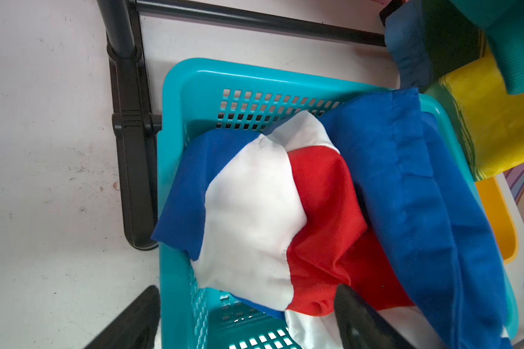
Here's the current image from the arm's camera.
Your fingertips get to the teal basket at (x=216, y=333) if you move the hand 32 millimeters to the left, 138 millimeters down and 61 millimeters forward.
